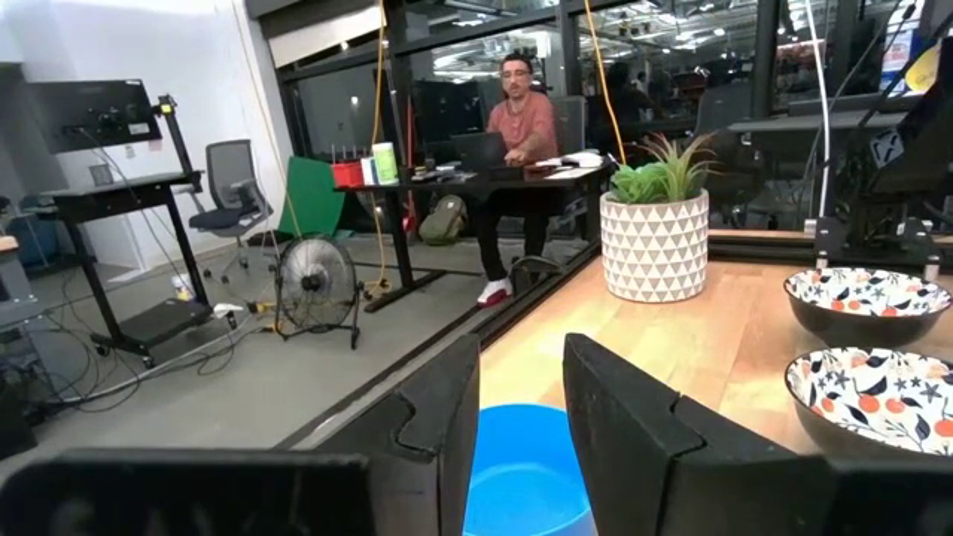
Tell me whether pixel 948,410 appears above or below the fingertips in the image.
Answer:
Below
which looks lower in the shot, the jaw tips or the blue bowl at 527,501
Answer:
The blue bowl at 527,501
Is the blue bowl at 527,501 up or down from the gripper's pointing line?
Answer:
Down
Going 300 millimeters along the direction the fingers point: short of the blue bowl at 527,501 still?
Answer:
No
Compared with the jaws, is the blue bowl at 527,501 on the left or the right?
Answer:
Right!
